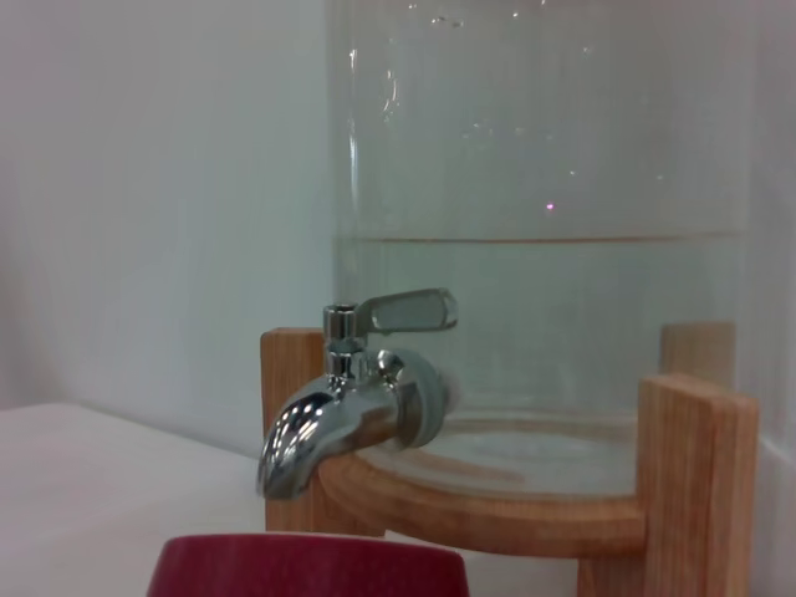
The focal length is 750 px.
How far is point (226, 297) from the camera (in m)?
0.596
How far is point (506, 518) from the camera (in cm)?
22.5
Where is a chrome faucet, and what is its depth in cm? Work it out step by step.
Position in the image: (342, 417)
Edges: (319, 376), (438, 432)
Size in the image = √((438 - 319)² + (432 - 376)²) = 132 px
Physical size ≈ 4.1 cm
Depth = focal length · physical size / size in the image = 750 · 4.1 / 132 = 23.3 cm
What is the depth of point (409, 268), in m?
0.236
